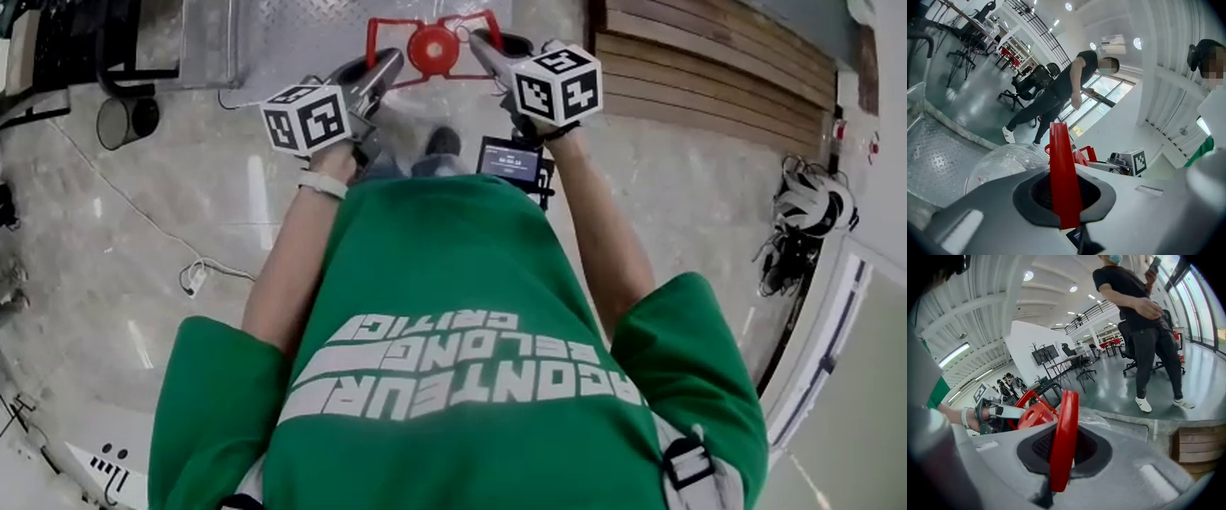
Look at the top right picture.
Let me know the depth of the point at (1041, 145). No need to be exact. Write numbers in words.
one hundred fifty-four centimetres
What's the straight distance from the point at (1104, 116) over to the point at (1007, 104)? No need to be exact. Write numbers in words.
three hundred thirty-eight centimetres
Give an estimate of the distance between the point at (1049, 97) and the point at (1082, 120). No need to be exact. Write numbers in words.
three hundred sixty-four centimetres
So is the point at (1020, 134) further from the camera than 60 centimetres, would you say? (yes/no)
yes
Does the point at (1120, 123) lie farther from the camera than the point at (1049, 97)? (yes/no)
yes
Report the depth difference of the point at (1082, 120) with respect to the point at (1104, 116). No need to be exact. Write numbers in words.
ninety-eight centimetres
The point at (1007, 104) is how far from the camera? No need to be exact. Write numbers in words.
one hundred forty-one centimetres
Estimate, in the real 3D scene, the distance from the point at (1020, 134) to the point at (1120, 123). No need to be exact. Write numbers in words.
three hundred eighteen centimetres
